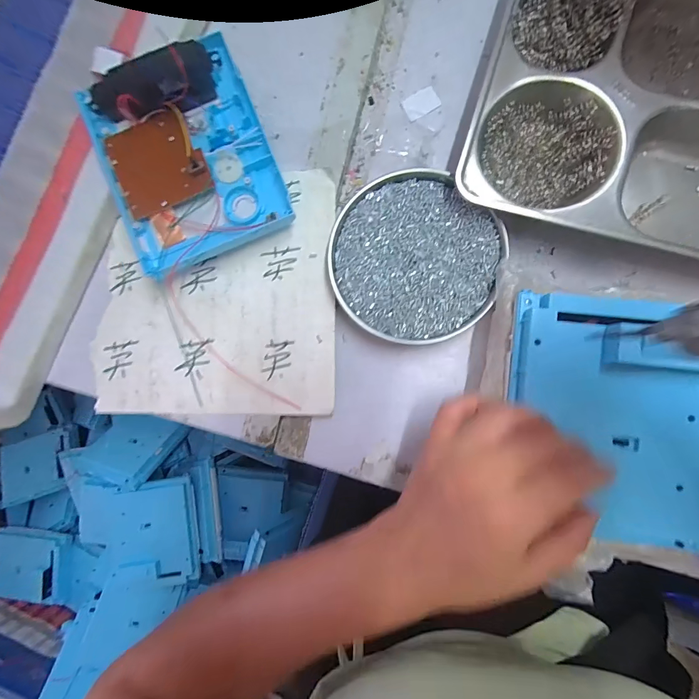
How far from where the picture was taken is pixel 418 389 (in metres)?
0.308

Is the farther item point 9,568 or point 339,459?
point 9,568

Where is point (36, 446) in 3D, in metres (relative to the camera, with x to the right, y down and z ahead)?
(-0.674, 0.208, 0.787)

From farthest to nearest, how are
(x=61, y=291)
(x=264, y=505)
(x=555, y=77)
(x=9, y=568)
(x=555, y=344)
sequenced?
1. (x=9, y=568)
2. (x=264, y=505)
3. (x=61, y=291)
4. (x=555, y=77)
5. (x=555, y=344)

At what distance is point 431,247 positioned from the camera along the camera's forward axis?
295 mm

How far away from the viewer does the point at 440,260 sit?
11.58 inches

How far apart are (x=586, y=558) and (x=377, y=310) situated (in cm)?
23.2

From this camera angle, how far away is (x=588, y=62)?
0.271m

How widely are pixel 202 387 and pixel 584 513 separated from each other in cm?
29.0

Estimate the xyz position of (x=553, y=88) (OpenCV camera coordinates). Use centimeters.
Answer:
(15.2, -19.5, 27.2)

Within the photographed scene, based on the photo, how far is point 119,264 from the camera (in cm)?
33.8

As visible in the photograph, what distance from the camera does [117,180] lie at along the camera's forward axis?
30.2cm

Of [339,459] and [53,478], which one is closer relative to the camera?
[339,459]

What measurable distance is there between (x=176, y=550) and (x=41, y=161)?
557mm

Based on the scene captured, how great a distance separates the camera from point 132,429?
25.02 inches

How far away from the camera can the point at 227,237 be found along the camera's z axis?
30.9 cm

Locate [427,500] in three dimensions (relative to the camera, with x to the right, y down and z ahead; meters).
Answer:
(0.045, 0.087, 0.210)

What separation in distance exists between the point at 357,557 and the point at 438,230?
24.3 cm

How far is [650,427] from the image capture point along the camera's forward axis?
233 millimetres

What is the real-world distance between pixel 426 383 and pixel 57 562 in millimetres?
822

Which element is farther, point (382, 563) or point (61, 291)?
point (61, 291)

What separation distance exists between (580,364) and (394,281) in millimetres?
145

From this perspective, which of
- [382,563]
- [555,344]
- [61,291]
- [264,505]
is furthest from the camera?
[264,505]
